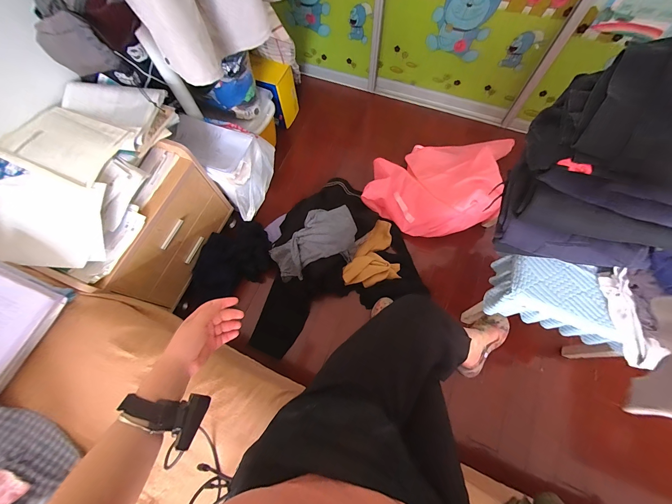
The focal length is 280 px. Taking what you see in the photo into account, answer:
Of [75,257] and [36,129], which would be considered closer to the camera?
[36,129]

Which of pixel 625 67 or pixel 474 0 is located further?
pixel 474 0

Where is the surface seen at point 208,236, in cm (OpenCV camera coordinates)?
(-51.7, -6.5, 114.9)

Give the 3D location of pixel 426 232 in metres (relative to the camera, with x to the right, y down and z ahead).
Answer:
(0.391, -0.082, 1.215)

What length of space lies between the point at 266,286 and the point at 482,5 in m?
1.404

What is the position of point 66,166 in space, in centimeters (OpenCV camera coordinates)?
(-74.0, -23.4, 77.6)

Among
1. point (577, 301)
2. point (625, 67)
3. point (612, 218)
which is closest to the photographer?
point (625, 67)

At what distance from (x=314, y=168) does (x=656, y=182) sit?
1286 millimetres

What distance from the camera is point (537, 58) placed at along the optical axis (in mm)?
1154

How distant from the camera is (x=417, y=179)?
1.250m

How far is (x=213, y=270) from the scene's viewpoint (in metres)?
1.180

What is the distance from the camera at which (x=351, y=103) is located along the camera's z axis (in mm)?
1574

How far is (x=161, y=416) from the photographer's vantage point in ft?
1.219

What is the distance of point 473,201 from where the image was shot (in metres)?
1.089

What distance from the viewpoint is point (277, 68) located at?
48.12 inches

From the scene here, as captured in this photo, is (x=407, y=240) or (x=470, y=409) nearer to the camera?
(x=470, y=409)

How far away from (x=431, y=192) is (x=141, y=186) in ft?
3.401

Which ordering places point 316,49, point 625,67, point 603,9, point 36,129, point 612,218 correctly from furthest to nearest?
point 316,49 → point 603,9 → point 36,129 → point 612,218 → point 625,67

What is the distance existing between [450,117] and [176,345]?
1701 millimetres

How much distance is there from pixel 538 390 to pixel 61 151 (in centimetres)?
171.9

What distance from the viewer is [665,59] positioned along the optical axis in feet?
1.555

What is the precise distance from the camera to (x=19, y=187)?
77.4cm

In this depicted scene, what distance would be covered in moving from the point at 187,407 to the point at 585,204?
815 millimetres
